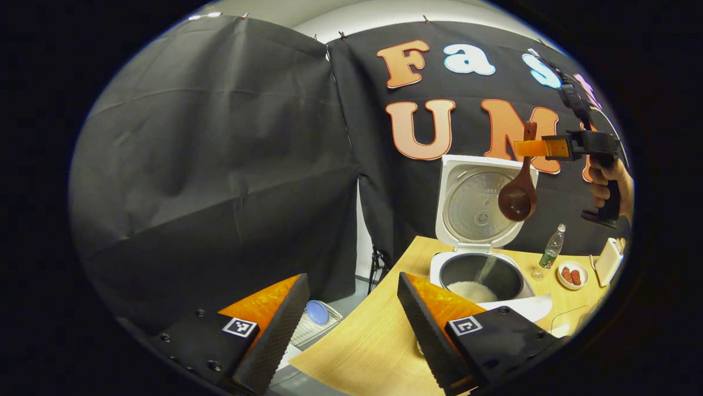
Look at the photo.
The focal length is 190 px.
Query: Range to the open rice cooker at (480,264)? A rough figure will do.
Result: roughly 37 centimeters
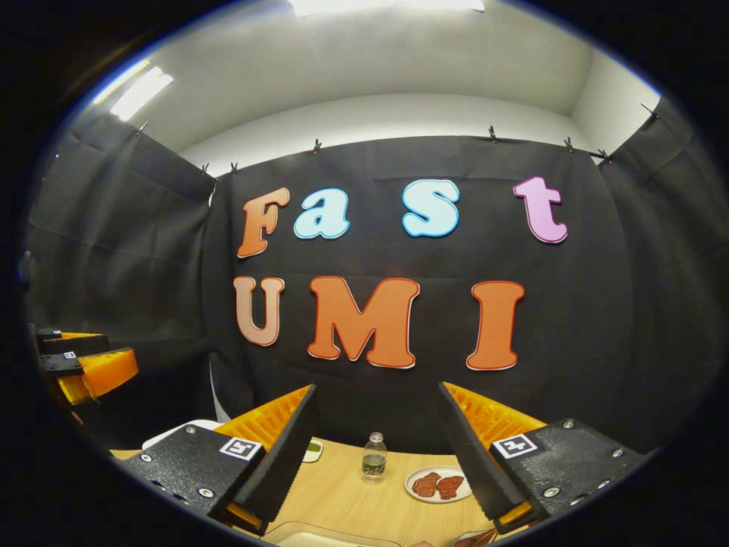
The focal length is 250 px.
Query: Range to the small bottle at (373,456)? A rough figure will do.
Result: roughly 40 centimeters
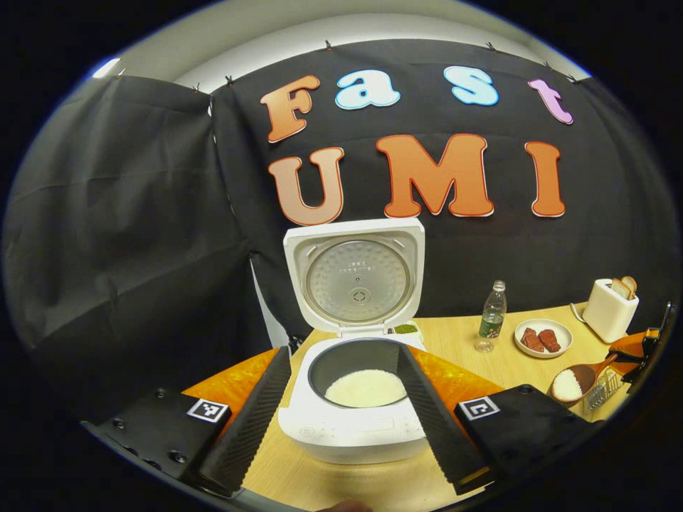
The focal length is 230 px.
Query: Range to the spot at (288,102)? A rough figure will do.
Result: roughly 75 centimeters
